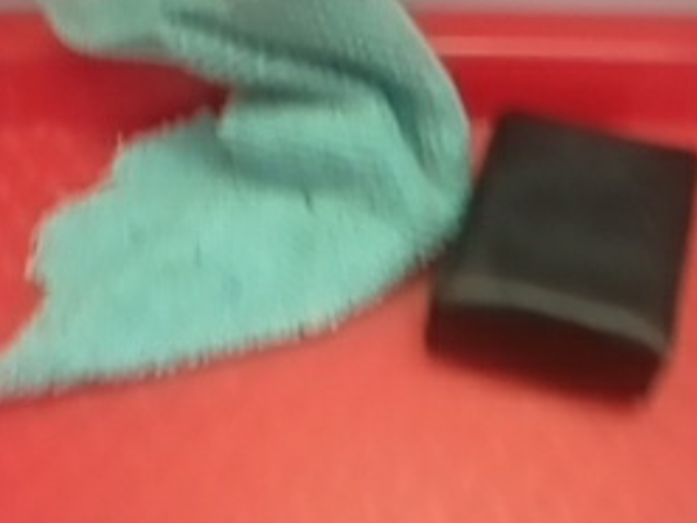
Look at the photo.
Q: What would you say the width of the black block @ (x=571, y=254) is in cm?
A: 3.9cm.
Q: What's the z-distance of the black block @ (x=571, y=254) from the camera in cm?
A: 16.3cm.
Q: What distance is there between the black block @ (x=571, y=254) and the cloth @ (x=251, y=184) in cm?
A: 6.7cm.
